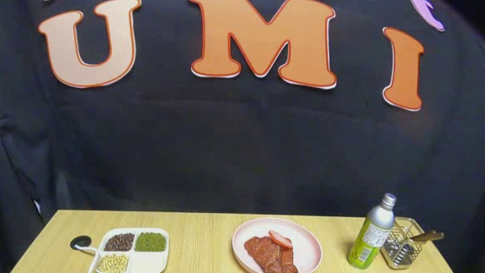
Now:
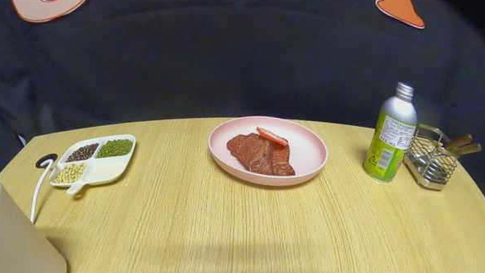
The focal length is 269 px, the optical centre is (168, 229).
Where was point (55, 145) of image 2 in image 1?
[84, 225]
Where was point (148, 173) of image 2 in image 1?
[184, 269]
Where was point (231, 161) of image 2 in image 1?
[250, 262]
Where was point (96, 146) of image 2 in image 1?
[131, 237]
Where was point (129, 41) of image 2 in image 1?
[158, 130]
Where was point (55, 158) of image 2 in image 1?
[90, 242]
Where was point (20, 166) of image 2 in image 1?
[52, 243]
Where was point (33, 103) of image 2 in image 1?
[50, 168]
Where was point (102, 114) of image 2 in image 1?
[121, 193]
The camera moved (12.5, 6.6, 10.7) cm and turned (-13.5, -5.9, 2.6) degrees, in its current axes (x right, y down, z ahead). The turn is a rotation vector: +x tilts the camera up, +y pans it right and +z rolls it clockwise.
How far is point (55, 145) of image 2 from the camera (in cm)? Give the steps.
Same point in image 1: (84, 225)
Lens distortion: too large to triangulate
Depth by eye ~ 60.8 cm
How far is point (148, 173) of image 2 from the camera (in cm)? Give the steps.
Same point in image 1: (184, 269)
Lens distortion: too large to triangulate
Depth by eye ~ 45.4 cm
